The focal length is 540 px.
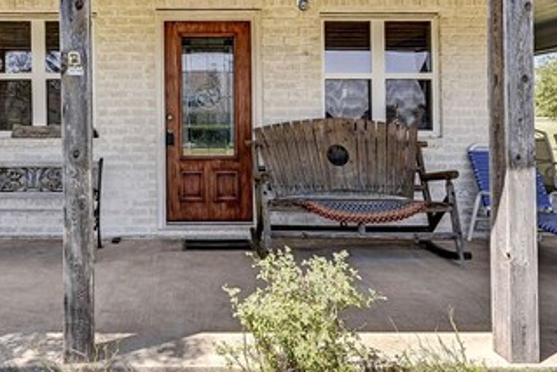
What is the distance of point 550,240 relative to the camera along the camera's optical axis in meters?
5.50

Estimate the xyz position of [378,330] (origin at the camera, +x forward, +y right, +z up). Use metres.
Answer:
(3.12, 0.51, -0.75)

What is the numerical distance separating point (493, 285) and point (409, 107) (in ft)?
9.40

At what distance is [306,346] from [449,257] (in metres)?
2.67

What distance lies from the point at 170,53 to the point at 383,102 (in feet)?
6.94

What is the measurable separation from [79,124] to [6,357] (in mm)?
1178

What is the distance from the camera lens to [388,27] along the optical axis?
5.36m

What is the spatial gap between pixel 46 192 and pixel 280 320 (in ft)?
10.3

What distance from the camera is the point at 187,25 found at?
4.96 metres

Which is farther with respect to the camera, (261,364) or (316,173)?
(316,173)

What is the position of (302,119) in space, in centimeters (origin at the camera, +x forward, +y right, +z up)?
(520, 22, 64)

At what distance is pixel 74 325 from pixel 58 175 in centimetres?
250

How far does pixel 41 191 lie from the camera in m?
4.69

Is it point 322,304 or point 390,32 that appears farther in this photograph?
point 390,32

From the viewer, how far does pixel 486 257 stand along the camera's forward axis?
4768 millimetres

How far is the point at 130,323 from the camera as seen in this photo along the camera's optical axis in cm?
306

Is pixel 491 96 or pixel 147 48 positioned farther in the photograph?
pixel 147 48

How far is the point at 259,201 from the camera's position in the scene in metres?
4.72

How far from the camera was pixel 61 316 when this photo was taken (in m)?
3.13

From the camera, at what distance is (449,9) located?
531cm

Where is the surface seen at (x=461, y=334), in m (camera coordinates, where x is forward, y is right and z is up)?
(3.16, 0.94, -0.76)
